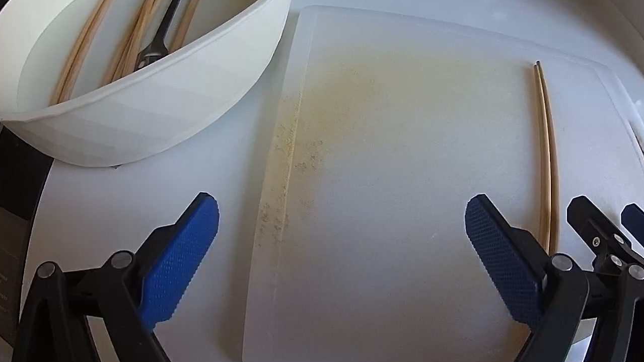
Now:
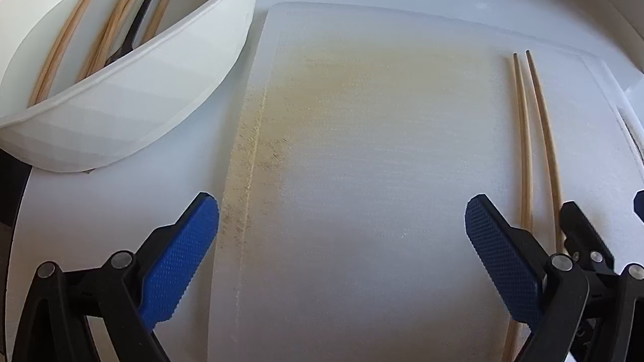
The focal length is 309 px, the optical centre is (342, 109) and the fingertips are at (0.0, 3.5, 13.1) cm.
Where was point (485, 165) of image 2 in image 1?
[507, 171]
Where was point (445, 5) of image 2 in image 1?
[467, 14]
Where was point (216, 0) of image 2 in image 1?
[260, 4]
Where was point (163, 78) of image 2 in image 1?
[206, 77]
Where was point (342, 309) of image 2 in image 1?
[372, 307]
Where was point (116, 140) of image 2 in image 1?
[150, 137]
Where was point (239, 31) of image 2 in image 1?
[276, 33]
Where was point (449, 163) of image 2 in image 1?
[474, 170]
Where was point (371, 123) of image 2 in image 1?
[402, 129]
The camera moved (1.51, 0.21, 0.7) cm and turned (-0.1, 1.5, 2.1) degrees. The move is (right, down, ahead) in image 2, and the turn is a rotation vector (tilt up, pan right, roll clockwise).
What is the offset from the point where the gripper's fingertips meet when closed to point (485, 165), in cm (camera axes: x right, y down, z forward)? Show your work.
Same point in image 1: (507, 171)
Lens distortion: too large to triangulate
Depth by eye ≈ 16.9 cm
Right of the camera ≈ 8.6 cm
Down from the camera ≈ 3.3 cm
Offset = (right, down, depth) − fingertips = (8.6, 3.3, 16.9) − (0.0, 3.5, 13.1) = (8.6, -0.2, 3.8) cm
If I closed now, would that point be between the fingertips? no
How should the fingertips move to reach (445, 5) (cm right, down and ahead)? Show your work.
Same point in image 1: (467, 14)
Lens distortion: too large to triangulate
Depth by eye ≈ 29.8 cm
Right of the camera ≈ 10.8 cm
Down from the camera ≈ -10.9 cm
Offset = (right, down, depth) − fingertips = (10.8, -10.9, 29.8) − (0.0, 3.5, 13.1) = (10.8, -14.4, 16.7) cm
If I closed now, would that point be between the fingertips? no
